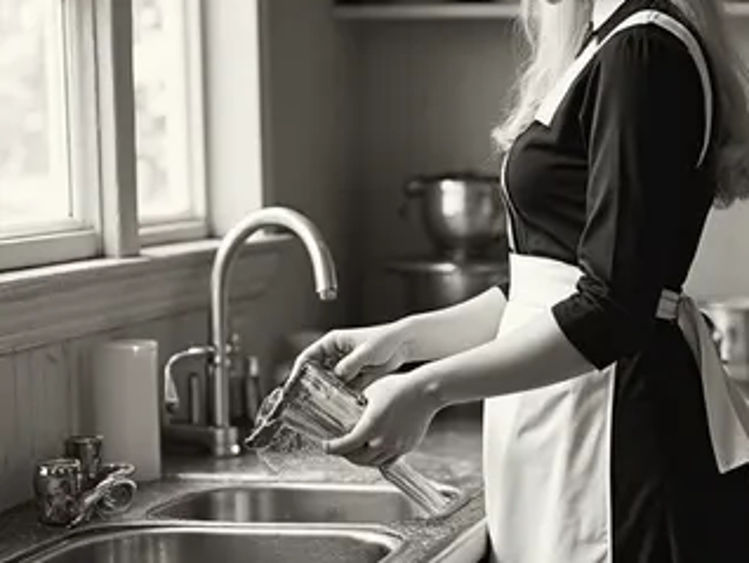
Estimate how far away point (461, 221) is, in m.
4.367
